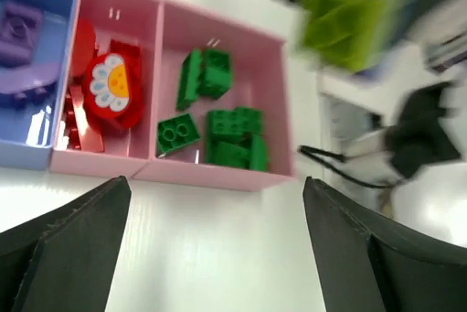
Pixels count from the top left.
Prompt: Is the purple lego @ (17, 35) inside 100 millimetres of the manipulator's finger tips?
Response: no

